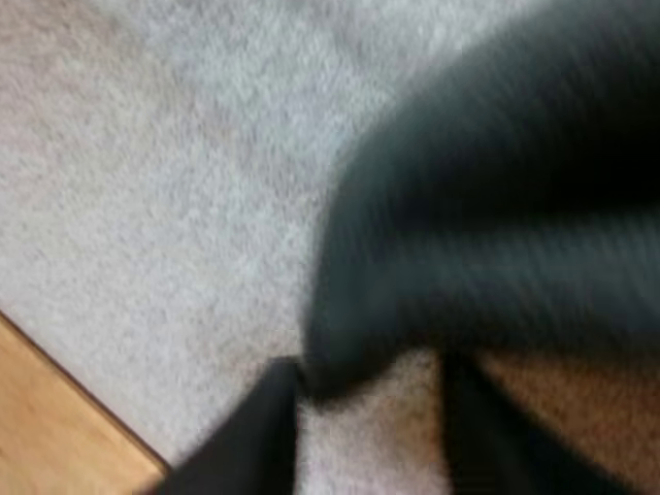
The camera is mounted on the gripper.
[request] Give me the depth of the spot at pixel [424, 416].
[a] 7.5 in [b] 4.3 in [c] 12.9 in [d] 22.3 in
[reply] a
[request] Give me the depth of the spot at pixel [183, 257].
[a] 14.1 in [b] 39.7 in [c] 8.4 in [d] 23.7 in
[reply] c
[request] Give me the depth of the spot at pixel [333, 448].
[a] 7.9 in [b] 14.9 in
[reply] a
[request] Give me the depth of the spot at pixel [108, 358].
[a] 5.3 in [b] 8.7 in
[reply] b
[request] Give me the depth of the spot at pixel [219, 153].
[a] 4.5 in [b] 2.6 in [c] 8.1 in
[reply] c
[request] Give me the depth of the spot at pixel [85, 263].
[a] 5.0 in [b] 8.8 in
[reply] b
